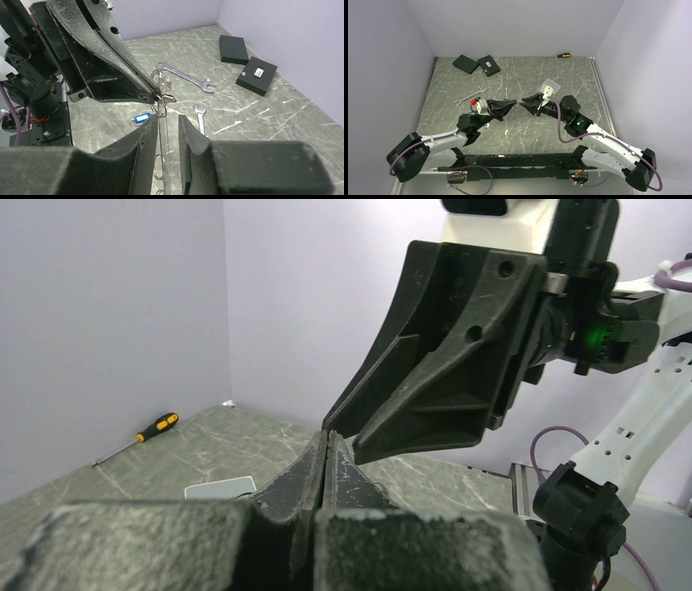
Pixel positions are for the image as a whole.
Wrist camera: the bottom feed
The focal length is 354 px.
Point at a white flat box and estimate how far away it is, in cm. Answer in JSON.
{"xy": [219, 489], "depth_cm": 54.8}
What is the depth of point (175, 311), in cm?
73.0
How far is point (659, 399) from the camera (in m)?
0.386
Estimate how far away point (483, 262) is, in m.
0.175
